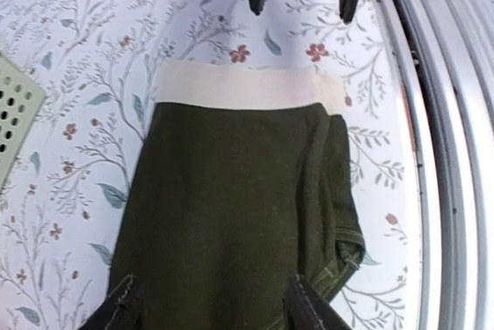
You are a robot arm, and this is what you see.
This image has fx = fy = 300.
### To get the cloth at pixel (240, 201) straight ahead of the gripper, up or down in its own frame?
down

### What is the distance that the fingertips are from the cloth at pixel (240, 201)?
approx. 9.6 cm

